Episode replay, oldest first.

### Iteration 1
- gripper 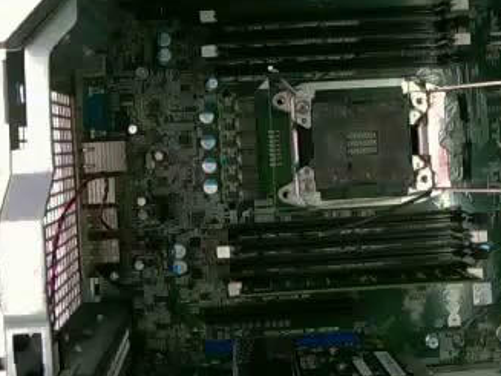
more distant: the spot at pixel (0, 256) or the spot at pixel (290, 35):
The spot at pixel (290, 35)
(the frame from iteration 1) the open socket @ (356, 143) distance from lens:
36 cm

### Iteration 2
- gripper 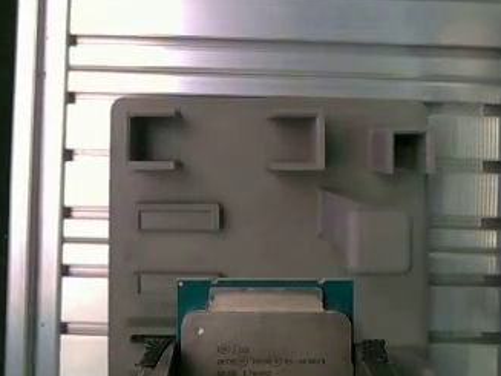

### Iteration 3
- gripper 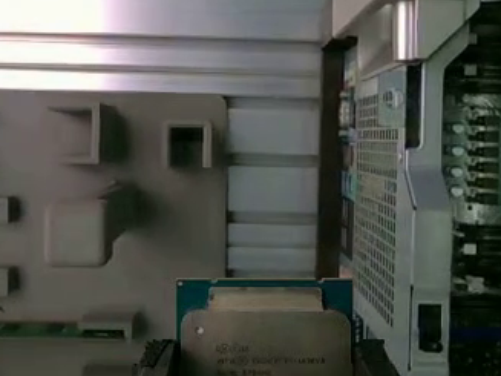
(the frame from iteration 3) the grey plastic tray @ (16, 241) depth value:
41 cm
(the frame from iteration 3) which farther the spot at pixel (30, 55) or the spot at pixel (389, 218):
The spot at pixel (30, 55)

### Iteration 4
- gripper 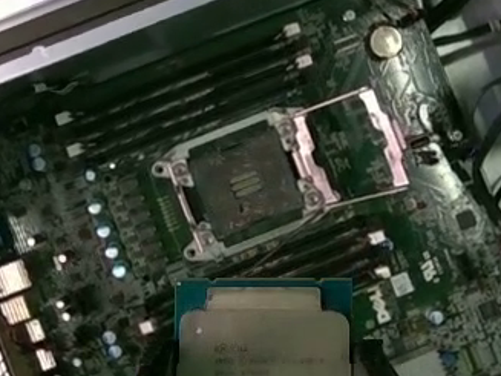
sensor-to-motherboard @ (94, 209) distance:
37 cm
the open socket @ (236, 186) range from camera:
38 cm
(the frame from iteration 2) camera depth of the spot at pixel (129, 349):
42 cm

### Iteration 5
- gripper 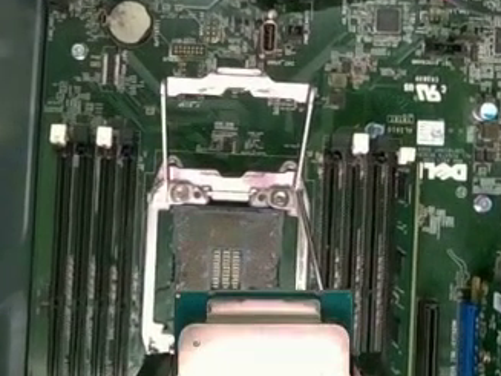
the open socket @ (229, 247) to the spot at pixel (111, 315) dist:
6 cm
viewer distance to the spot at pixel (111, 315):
29 cm
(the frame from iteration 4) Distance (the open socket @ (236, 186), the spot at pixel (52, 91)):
12 cm

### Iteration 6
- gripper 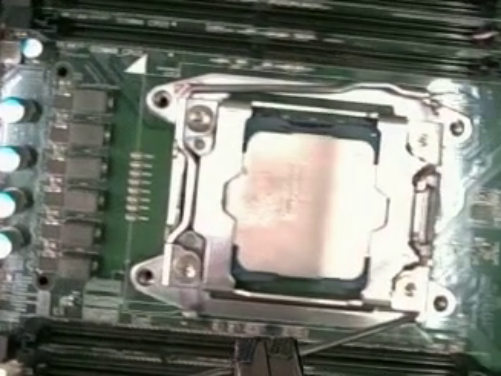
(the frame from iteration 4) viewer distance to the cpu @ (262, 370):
16 cm
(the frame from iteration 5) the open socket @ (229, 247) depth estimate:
29 cm
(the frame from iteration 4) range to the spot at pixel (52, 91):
35 cm
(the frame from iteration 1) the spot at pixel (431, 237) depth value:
37 cm
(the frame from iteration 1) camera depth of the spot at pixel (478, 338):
38 cm
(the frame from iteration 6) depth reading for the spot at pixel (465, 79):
20 cm
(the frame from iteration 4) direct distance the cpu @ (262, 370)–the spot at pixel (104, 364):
26 cm
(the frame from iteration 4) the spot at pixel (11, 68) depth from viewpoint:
22 cm
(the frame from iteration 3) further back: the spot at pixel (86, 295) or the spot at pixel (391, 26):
The spot at pixel (86, 295)
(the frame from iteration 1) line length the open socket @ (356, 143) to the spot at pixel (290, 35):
8 cm
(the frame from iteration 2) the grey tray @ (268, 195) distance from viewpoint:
42 cm
